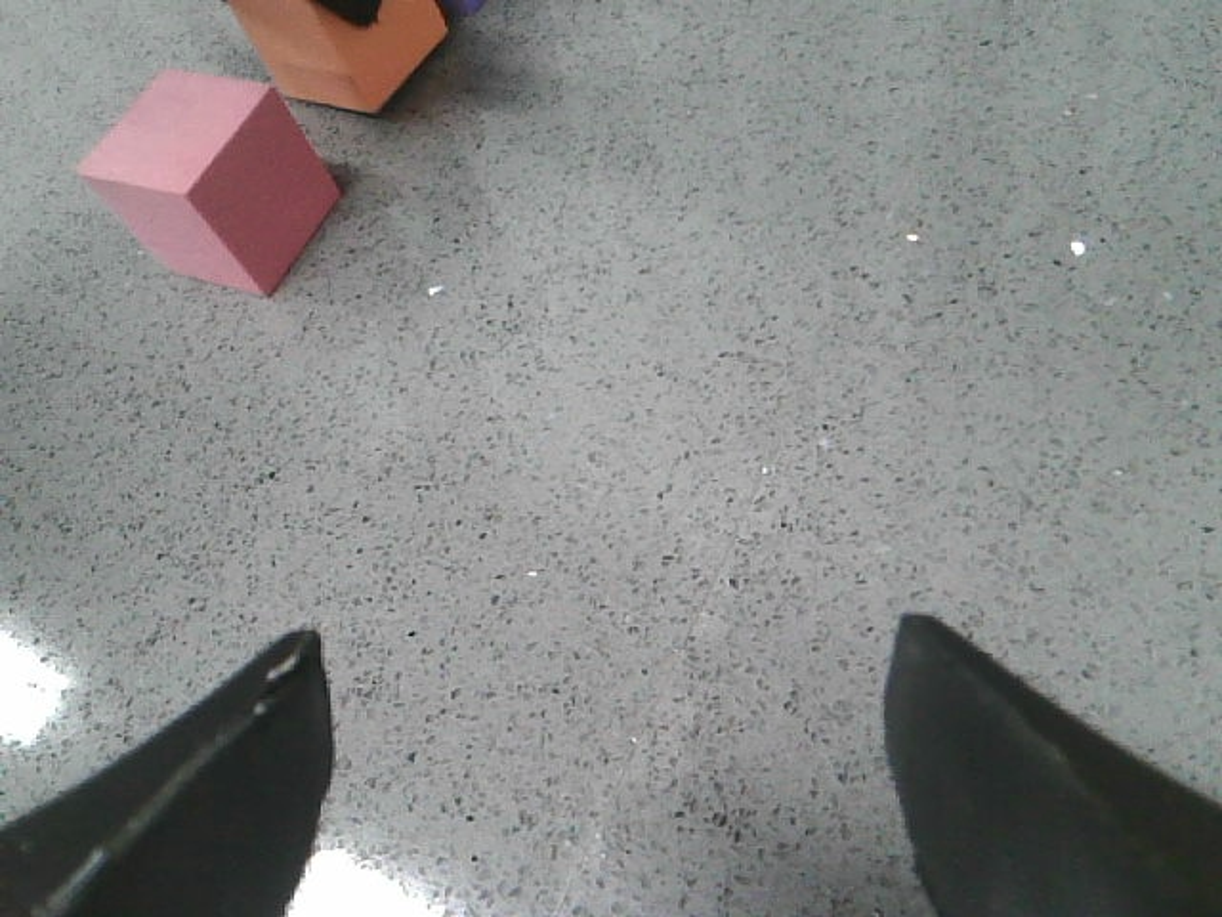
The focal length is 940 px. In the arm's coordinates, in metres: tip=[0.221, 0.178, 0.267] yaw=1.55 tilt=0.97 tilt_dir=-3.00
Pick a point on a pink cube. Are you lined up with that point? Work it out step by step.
Pink cube: at (210, 170)
Going straight down, the gripper lands at: (775, 888)
Gap right in the picture ≈ -0.172 m
Gap up in the picture ≈ 0.237 m
Picture right, in the arm's axes = (cos(yaw), sin(yaw)) = (cos(1.55), sin(1.55)) = (0.021, 1.000)
Picture up, in the arm's axes = (-sin(yaw), cos(yaw)) = (-1.000, 0.021)
Move = gap right * picture right + gap up * picture up = -0.172 * (0.021, 1.000) + 0.237 * (-1.000, 0.021) = (-0.241, -0.167) m
Target = tip + move = (0.221, 0.178) + (-0.241, -0.167) = (-0.020, 0.011) m
Length of the move = sqrt((-0.241)^2 + (-0.167)^2) = 0.293 m
Lined up (within 0.02 m)? 0.293 >= 0.02, so no
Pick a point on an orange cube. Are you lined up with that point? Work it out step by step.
Orange cube: at (325, 58)
Going straight down, the gripper lands at: (775, 888)
Gap right in the picture ≈ -0.152 m
Gap up in the picture ≈ 0.326 m
Picture right, in the arm's axes = (cos(yaw), sin(yaw)) = (cos(1.55), sin(1.55)) = (0.021, 1.000)
Picture up, in the arm's axes = (-sin(yaw), cos(yaw)) = (-1.000, 0.021)
Move = gap right * picture right + gap up * picture up = -0.152 * (0.021, 1.000) + 0.326 * (-1.000, 0.021) = (-0.329, -0.145) m
Target = tip + move = (0.221, 0.178) + (-0.329, -0.145) = (-0.108, 0.033) m
Length of the move = sqrt((-0.329)^2 + (-0.145)^2) = 0.360 m
Lined up (within 0.02 m)? 0.360 >= 0.02, so no
